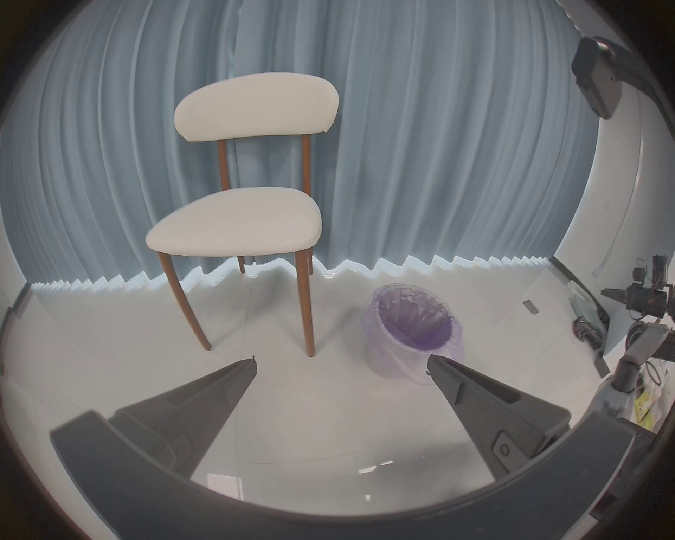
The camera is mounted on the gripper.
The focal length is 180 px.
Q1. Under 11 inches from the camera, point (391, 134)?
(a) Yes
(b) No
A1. b

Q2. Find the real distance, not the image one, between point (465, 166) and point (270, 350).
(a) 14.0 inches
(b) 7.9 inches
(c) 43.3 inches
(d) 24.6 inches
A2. c

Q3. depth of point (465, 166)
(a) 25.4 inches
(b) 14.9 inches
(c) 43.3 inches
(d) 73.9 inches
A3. a

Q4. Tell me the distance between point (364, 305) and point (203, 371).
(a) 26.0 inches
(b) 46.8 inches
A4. a

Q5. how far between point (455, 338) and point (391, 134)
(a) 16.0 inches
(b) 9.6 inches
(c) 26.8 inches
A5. c

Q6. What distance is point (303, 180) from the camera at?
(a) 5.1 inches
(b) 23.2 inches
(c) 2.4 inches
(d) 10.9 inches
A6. b

